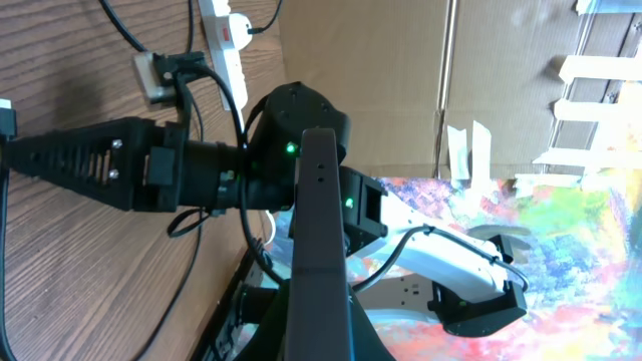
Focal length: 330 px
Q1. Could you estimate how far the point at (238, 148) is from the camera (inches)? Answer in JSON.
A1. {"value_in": 11.0}

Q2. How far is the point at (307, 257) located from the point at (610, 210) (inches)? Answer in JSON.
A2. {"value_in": 47.9}

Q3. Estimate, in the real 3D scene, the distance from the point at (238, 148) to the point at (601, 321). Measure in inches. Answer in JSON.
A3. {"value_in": 57.9}

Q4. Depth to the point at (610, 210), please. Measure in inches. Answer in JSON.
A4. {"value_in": 37.2}

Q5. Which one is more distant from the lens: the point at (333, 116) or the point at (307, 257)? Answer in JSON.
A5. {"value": "point at (333, 116)"}

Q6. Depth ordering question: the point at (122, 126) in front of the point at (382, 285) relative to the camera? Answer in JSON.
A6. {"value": true}

